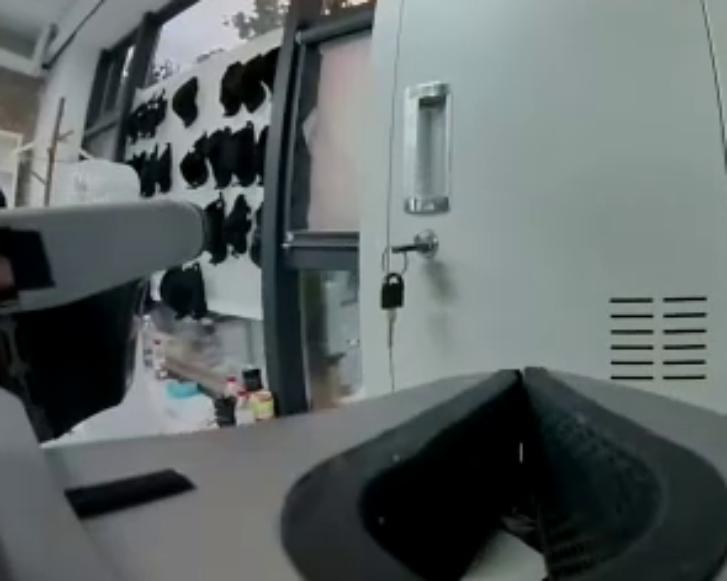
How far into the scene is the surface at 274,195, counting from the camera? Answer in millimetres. Around 1403 mm
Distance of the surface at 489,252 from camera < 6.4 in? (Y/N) N
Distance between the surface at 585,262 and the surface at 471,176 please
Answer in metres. Around 0.107 m
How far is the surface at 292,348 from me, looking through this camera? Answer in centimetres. Around 155.9 cm
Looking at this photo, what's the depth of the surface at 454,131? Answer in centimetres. Around 26.5 cm
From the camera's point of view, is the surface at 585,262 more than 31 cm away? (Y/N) N
